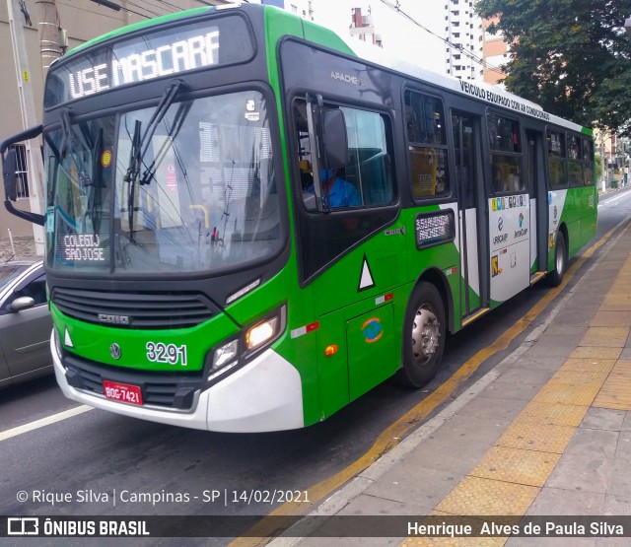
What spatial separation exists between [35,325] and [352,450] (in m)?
3.76

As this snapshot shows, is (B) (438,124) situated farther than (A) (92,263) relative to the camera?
Yes

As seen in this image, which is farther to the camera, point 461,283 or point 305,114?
point 461,283

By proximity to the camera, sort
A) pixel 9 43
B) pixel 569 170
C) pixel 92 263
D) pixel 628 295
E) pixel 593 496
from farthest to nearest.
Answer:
pixel 9 43, pixel 569 170, pixel 628 295, pixel 92 263, pixel 593 496

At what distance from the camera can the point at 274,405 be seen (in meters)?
3.65

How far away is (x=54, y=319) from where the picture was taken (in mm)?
4586

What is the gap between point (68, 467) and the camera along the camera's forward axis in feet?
14.6

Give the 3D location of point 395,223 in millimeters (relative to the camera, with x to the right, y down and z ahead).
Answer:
(698, -437, 4973)

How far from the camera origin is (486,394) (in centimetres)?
533

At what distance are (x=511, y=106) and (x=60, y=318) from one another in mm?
6534

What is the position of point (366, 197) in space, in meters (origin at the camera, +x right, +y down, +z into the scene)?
(0.41, -0.61, 4.61)

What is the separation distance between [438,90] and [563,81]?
20839mm

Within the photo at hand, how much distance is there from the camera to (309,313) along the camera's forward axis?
12.6 feet

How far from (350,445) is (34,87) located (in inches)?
661

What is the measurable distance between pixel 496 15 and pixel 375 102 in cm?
2240

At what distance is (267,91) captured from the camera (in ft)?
11.9

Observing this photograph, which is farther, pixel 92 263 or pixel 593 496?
pixel 92 263

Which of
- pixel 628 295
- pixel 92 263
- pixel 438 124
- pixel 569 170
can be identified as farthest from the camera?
pixel 569 170

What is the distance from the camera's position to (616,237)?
18.6 metres

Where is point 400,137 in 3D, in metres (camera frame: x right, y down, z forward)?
(0.77, -1.23, 5.16)

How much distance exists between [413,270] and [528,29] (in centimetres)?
2059

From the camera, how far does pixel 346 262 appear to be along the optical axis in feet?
14.0

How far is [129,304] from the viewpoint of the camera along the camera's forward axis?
3.88 meters
